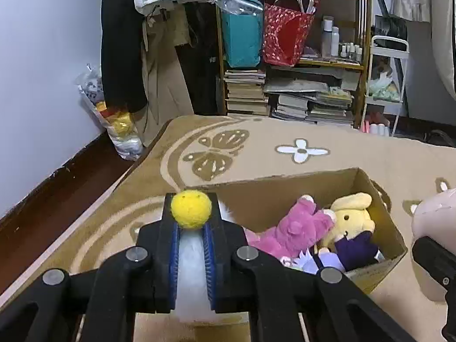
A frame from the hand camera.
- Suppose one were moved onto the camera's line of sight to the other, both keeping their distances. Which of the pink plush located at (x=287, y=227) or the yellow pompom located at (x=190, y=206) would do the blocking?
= the yellow pompom
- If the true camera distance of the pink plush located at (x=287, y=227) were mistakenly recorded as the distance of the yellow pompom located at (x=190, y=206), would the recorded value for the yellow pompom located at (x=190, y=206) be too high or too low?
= too high
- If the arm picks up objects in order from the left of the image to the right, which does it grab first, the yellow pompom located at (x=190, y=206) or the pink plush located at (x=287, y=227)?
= the yellow pompom
